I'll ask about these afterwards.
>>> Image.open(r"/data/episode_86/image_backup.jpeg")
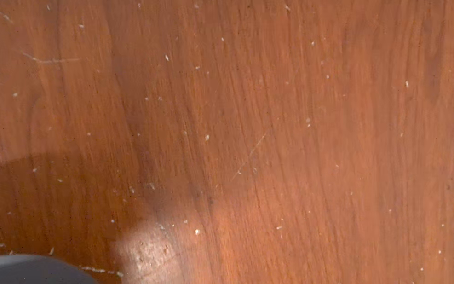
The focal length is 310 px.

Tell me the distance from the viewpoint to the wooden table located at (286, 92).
162 millimeters

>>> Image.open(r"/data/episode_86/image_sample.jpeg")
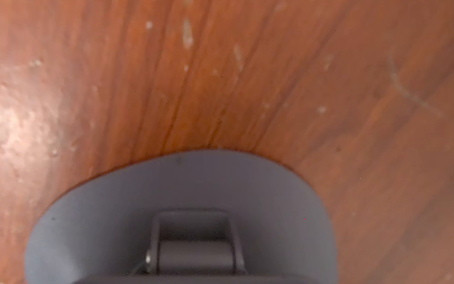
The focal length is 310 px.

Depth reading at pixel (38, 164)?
63 millimeters

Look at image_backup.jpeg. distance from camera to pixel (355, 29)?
179 millimeters

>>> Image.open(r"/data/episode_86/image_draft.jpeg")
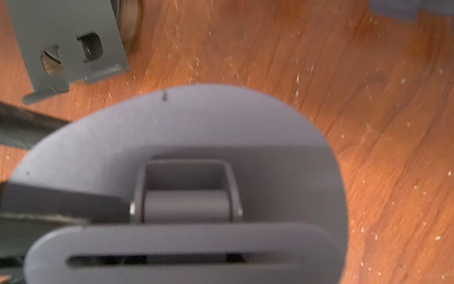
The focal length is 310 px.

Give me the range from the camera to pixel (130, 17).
201 millimeters

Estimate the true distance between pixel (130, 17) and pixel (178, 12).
31 millimeters

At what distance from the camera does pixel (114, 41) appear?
188 millimeters

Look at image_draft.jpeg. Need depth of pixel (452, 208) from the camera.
194 millimeters

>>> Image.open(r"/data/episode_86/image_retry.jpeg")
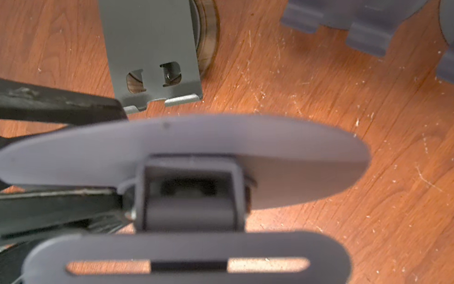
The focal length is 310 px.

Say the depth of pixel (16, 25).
283 millimeters

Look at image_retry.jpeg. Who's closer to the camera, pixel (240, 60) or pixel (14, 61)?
Pixel (240, 60)

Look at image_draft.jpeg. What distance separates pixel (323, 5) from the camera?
191 millimeters

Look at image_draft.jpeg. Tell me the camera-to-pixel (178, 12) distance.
203 millimeters

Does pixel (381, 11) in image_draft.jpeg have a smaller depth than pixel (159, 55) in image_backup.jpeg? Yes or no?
No

